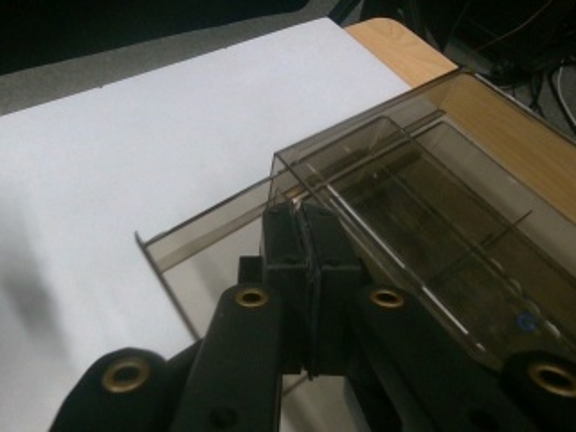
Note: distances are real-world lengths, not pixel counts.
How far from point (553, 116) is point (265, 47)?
1.36 metres

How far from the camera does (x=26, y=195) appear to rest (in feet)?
0.84

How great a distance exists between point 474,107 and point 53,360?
27.7cm

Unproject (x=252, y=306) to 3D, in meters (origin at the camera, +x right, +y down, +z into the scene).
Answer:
(-0.007, 0.017, 0.072)

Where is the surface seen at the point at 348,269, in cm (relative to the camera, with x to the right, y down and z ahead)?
(1.2, 1.1, 8.1)

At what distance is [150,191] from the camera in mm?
272

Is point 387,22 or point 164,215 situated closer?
point 164,215

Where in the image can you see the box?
(450, 224)

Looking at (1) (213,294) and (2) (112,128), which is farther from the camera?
(2) (112,128)

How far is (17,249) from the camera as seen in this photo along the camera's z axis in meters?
0.24

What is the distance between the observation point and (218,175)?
28.7 centimetres

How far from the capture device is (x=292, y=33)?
39.6 cm

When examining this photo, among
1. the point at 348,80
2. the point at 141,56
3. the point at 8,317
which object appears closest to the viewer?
the point at 8,317

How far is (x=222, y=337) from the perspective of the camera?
64 mm

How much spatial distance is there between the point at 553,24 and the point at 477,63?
22.4 cm

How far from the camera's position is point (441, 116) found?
0.25 meters

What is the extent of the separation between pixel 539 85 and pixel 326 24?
4.430 feet

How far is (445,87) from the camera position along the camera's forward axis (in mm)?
225
